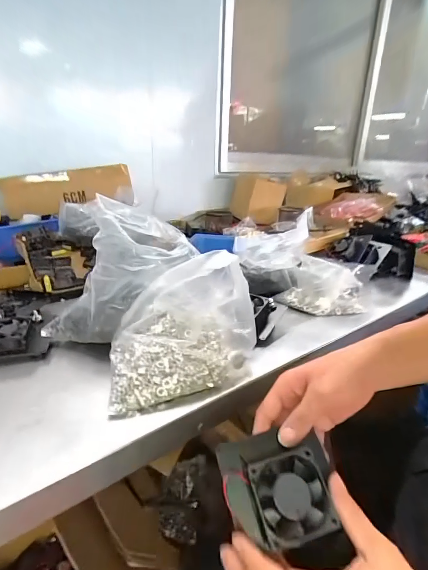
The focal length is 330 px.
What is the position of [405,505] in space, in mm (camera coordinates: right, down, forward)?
(290, 334, 500)

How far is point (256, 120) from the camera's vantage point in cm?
241.7

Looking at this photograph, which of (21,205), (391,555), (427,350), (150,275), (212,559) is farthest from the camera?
(21,205)

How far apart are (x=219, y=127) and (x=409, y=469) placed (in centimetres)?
107.7

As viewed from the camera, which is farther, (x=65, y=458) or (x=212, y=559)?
(x=212, y=559)

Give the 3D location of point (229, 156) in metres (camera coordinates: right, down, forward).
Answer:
(0.063, -0.509, 1.306)

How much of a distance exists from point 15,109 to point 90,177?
40.9cm

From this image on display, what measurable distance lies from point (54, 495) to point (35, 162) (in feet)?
4.542

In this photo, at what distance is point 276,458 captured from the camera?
28.6 centimetres

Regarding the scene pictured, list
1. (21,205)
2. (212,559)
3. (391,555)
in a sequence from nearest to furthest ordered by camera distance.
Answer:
(391,555) → (212,559) → (21,205)

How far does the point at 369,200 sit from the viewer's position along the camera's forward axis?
1.213m

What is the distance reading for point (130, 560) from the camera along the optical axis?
560 mm

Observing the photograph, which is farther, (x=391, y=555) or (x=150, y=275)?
(x=150, y=275)

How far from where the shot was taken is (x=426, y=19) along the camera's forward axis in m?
1.618

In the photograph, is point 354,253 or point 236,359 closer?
point 236,359

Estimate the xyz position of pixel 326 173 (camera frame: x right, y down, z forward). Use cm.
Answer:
(56.8, -56.1, 166.0)

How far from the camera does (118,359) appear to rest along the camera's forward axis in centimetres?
38.3

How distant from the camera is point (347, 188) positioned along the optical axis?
1.395 meters

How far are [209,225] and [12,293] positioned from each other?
735 millimetres

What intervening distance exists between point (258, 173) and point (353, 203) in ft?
1.401

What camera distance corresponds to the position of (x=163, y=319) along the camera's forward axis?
42.8 centimetres

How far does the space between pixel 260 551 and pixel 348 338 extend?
33.9 cm

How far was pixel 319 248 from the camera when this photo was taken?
818 millimetres
